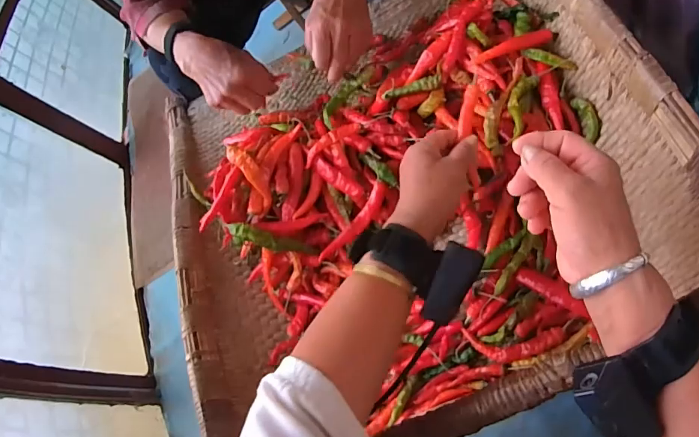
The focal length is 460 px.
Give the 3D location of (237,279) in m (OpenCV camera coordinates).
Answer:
(-0.143, 0.076, 0.570)

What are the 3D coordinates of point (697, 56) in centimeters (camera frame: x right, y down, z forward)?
(53.1, -25.5, 53.3)

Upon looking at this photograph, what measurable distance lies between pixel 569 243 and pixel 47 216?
4.020ft

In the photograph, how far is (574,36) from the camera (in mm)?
439

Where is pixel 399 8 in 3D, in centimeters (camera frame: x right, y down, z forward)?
(6.5, -30.1, 61.3)

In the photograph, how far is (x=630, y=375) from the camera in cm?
21.5

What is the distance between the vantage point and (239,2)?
32.92 inches

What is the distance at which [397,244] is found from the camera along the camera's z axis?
0.369 metres

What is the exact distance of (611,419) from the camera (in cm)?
20.9

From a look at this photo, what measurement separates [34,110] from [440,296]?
1.325 m

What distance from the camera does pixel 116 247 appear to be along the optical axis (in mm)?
1223

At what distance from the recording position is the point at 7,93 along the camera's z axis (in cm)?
103.3

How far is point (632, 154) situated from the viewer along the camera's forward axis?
0.384 m

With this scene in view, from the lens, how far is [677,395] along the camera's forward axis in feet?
0.677
